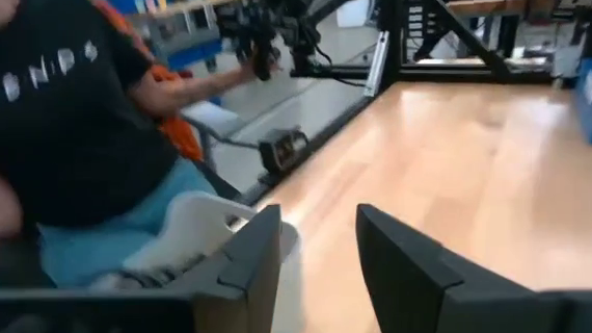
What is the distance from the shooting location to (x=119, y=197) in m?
0.691

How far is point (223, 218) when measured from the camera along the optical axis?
0.297m

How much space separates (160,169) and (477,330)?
78.8 cm

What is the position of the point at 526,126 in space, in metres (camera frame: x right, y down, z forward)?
(0.336, -0.059, 0.496)

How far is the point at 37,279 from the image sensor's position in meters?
0.682

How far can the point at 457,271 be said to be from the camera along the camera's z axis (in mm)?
67

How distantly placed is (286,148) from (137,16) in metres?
2.942

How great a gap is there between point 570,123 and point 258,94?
3.210 metres

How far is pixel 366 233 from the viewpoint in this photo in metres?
0.099

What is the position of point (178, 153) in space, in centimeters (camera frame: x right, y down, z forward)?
(-29.9, -3.3, 84.6)

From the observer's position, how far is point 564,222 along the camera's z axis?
12.70 inches

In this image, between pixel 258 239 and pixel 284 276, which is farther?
pixel 284 276

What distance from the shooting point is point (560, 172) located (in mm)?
390

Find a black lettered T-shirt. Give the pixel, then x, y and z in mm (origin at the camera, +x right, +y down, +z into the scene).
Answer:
(52,116), at (-417, -86, 563)

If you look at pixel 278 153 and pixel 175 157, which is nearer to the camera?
pixel 278 153

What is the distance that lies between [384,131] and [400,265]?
1.610ft

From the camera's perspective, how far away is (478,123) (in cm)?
52.5

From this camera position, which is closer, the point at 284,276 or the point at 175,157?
the point at 284,276
